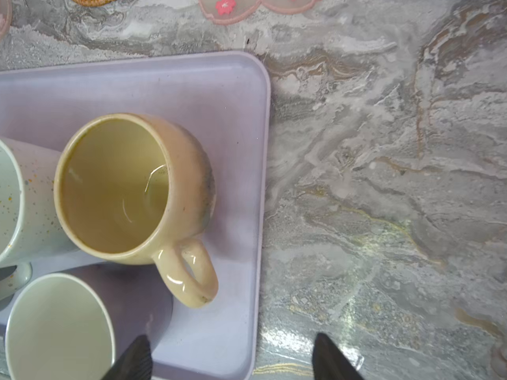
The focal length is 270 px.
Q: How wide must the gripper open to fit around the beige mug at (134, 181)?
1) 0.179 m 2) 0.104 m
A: 2
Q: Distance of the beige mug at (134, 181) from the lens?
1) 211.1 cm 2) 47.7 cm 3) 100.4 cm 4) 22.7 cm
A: 4
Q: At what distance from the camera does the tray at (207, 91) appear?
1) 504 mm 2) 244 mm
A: 2
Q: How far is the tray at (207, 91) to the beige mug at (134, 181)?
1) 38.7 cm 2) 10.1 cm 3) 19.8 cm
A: 2
